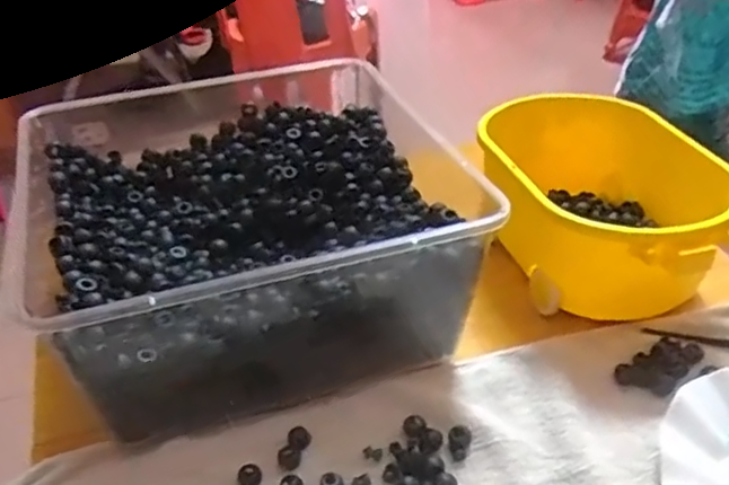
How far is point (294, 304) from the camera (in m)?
0.489
